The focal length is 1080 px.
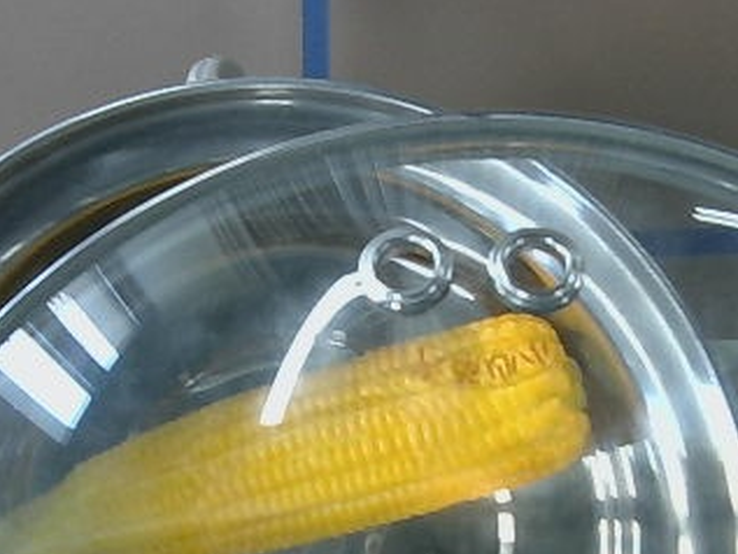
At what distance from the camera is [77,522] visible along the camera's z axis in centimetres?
21.8

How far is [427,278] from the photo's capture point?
0.22 meters

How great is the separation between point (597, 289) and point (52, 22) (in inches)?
11.21

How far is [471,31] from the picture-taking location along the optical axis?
0.41m

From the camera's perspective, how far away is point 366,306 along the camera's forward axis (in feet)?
0.72

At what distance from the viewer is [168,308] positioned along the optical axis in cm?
21.8

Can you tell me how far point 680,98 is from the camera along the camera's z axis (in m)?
0.40

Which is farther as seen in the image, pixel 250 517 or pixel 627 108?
pixel 627 108

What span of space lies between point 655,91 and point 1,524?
0.29 metres

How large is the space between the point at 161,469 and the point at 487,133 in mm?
94

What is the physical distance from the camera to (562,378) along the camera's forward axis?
8.51 inches

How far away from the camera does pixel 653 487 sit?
0.21 metres

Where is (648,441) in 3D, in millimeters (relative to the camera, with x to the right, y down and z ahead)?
(56, 33, 212)

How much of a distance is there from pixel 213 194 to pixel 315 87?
74 mm

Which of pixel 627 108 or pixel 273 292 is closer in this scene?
pixel 273 292

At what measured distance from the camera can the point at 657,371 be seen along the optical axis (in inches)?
8.31

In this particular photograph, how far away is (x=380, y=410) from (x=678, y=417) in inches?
2.35

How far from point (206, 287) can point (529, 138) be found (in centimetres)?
7.1

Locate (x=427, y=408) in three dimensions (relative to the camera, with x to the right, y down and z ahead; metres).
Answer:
(0.012, 0.027, 0.217)

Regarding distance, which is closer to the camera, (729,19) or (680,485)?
(680,485)

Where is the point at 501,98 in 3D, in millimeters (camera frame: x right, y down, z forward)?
(50, -67, 407)
